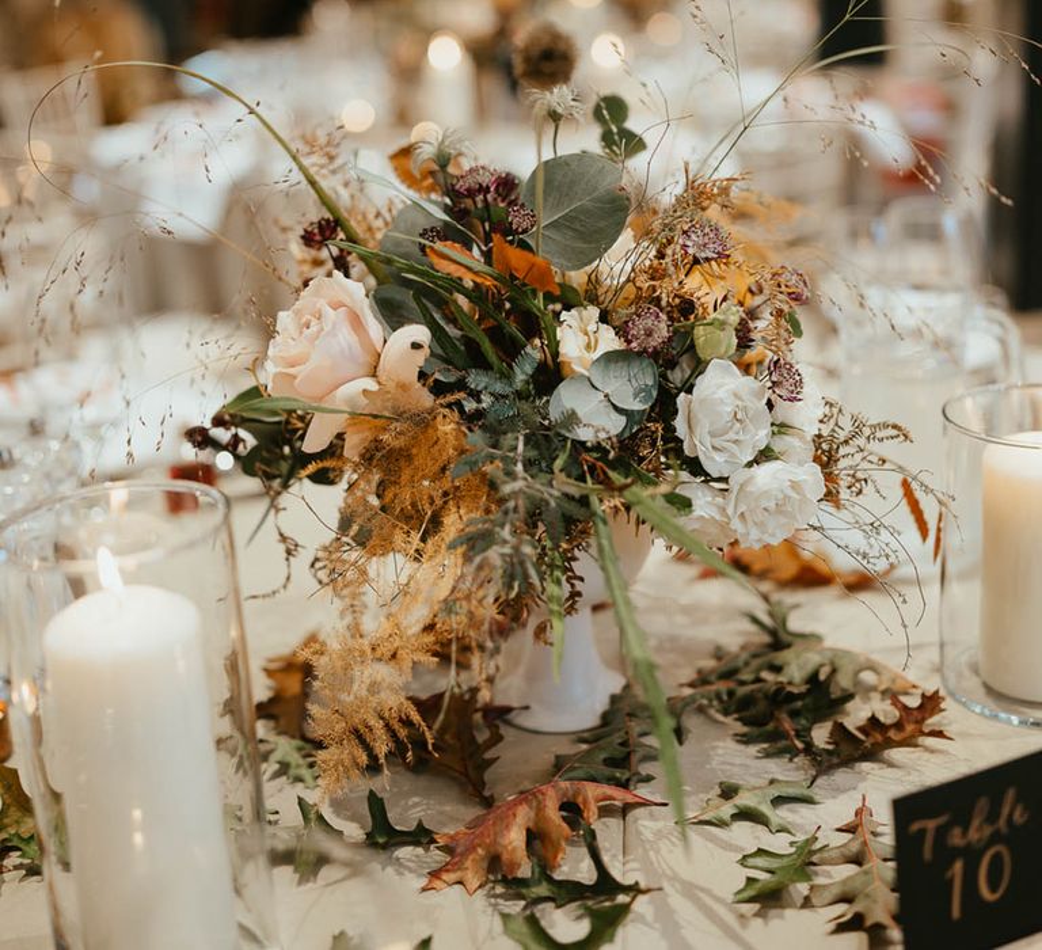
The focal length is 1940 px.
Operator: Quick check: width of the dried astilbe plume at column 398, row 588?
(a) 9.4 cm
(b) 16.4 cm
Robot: a
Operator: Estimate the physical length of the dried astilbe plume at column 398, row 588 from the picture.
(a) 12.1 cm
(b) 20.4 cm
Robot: b
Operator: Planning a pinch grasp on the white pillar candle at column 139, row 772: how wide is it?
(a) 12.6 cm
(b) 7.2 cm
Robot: b
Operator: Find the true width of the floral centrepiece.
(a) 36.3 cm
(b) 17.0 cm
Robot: a
